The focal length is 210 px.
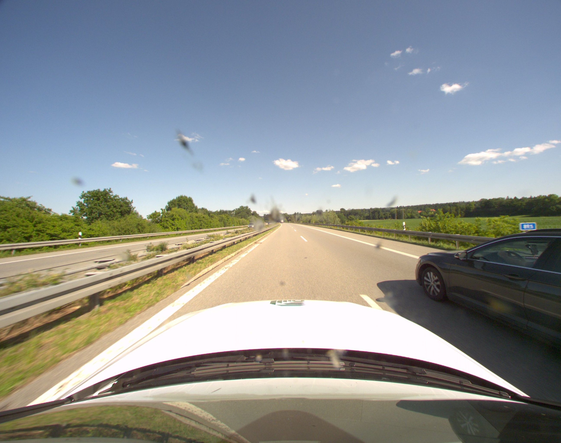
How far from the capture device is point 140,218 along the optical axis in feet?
93.5

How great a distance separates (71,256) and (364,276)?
1526 cm

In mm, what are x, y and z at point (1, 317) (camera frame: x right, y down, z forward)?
(-3125, 1058, 2321)

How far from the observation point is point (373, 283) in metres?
5.02

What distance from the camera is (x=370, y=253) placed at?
31.3 ft

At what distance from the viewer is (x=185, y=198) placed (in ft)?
220

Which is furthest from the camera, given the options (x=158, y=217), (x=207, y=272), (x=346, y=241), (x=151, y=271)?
(x=158, y=217)

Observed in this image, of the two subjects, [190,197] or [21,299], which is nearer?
[21,299]

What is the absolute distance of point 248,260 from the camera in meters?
8.44

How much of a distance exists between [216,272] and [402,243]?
1128cm

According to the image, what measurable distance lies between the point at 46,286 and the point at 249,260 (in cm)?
571

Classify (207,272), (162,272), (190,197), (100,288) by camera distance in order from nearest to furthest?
(100,288) < (162,272) < (207,272) < (190,197)

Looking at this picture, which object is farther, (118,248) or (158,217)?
(158,217)

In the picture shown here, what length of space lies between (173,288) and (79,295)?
1.89 meters

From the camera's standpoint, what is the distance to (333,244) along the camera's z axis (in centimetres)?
1351

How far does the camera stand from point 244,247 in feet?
40.8

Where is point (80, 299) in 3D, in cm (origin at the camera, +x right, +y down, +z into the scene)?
(-305, 116, 313)

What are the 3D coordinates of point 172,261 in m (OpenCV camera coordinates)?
(-3.04, 1.10, 5.70)

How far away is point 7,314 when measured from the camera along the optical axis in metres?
2.34

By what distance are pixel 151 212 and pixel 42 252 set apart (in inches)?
971

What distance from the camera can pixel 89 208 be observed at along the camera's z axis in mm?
34967

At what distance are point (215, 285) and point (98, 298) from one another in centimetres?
217
